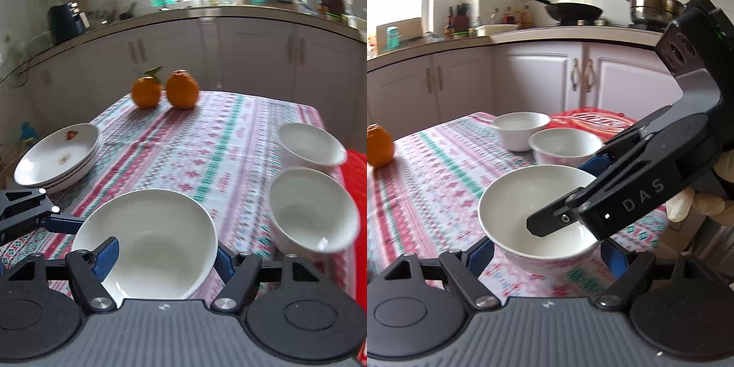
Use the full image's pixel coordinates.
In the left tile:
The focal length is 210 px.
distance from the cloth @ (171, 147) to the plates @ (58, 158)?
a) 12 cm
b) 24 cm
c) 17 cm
b
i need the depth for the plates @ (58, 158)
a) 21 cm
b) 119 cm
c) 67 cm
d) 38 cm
d
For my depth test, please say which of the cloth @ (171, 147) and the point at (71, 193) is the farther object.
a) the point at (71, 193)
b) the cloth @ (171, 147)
b
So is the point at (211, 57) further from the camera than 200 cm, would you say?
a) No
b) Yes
a
